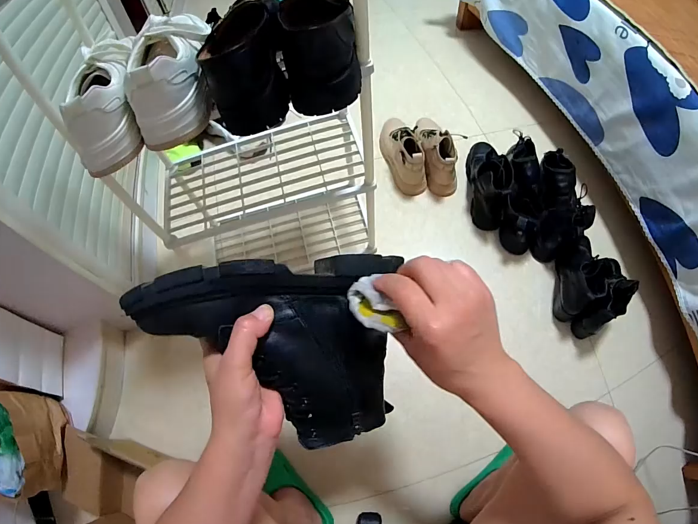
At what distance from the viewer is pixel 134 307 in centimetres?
25.8

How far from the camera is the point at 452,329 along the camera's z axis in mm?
255

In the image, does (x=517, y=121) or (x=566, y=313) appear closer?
(x=566, y=313)

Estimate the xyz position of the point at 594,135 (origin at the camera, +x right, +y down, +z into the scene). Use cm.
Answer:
(64.0, -33.1, 76.6)

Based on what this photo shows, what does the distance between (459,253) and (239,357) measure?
2.219ft

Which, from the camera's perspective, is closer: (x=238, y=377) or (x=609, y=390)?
(x=238, y=377)

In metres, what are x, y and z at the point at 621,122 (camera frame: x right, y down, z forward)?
(0.652, -0.333, 0.659)

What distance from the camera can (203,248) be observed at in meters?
0.86

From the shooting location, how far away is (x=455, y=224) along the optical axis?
880 mm

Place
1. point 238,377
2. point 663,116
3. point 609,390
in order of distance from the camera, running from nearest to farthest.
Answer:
point 238,377 < point 663,116 < point 609,390

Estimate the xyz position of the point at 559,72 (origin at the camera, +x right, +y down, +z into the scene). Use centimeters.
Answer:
(57.3, -52.0, 79.4)

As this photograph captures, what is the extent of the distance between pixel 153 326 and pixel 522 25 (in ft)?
3.86

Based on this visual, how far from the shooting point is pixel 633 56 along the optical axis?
21.73 inches

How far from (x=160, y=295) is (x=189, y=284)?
0.03 metres

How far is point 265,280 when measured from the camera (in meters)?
0.29

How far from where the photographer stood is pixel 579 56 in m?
0.71

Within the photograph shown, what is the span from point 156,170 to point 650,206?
1324mm

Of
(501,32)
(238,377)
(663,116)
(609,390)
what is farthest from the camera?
(501,32)

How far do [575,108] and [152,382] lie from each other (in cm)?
128.5

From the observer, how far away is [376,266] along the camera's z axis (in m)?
0.32

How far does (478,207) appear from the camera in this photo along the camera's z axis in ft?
2.77

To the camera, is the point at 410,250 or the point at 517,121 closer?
the point at 410,250

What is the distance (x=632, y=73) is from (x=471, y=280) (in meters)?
0.76
